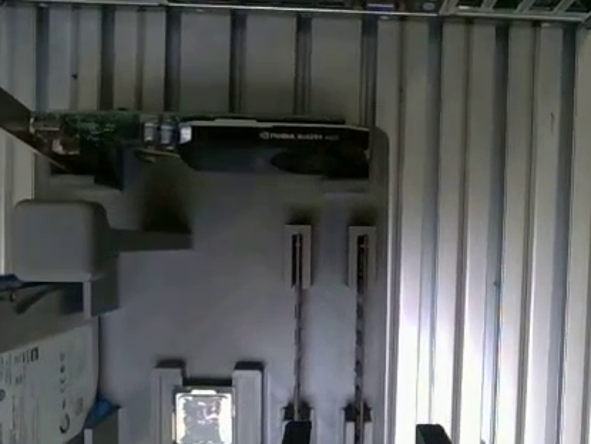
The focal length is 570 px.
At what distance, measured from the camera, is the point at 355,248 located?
31.6 centimetres

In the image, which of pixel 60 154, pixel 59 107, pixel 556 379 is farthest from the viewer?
pixel 59 107

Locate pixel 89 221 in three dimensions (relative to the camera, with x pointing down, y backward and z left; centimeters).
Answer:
(0.0, -20.3, 7.3)

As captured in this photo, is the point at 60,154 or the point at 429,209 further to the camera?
the point at 429,209

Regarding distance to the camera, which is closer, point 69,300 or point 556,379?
point 69,300

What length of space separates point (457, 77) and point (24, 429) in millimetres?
297

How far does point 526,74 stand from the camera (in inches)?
13.13

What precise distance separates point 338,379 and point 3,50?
28.2 centimetres

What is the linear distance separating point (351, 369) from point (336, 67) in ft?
0.59

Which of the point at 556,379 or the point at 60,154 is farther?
the point at 556,379

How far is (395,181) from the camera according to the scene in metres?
0.34

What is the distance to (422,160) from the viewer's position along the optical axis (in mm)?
336

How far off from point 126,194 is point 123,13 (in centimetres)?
10.9

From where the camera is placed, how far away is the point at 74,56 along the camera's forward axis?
35.2 cm

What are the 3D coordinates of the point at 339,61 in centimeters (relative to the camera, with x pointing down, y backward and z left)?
(-9.5, -34.1, -2.7)

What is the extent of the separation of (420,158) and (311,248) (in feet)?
0.28

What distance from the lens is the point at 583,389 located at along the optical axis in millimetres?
327

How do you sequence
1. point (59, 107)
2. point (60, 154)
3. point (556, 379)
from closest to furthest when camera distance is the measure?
1. point (60, 154)
2. point (556, 379)
3. point (59, 107)

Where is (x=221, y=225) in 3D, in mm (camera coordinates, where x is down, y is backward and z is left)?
(3, -335, 43)

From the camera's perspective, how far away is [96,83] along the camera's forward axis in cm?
35.1

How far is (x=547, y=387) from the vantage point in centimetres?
32.8

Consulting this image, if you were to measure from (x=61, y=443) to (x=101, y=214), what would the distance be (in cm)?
15.3

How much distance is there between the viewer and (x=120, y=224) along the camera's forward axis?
339 mm
